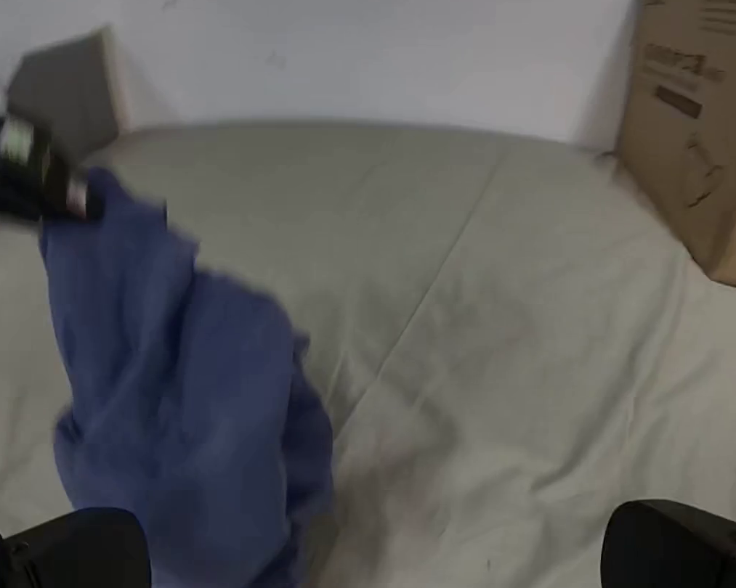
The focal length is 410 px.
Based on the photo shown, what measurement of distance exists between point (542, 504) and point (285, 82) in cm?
114.1

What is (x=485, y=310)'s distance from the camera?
1.399 ft

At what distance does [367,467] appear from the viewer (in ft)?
0.942

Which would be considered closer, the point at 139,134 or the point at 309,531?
the point at 309,531

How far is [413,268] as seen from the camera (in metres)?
0.489

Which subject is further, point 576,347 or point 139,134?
point 139,134

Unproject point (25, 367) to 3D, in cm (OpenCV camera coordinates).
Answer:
(-38.5, 7.9, 35.6)

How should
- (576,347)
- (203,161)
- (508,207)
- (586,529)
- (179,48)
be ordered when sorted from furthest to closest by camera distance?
(179,48), (203,161), (508,207), (576,347), (586,529)

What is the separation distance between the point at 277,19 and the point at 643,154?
969 millimetres

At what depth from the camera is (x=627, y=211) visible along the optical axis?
2.091 ft

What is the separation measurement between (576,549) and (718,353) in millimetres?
314

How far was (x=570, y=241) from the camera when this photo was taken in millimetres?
543

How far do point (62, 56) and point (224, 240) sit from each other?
96.3 cm

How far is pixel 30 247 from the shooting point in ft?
1.901

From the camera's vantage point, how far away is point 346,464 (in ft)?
0.953

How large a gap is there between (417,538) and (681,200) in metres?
0.704

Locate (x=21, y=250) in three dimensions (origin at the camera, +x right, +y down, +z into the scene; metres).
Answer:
(-0.628, -0.084, 0.576)

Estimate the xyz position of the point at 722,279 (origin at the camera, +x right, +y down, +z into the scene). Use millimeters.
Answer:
(534, -27, 472)

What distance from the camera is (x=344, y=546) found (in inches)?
9.44

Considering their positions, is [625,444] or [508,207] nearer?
[625,444]

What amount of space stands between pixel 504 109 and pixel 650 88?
0.380 m

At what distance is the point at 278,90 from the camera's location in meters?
1.063

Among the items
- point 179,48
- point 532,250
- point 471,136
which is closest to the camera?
point 532,250
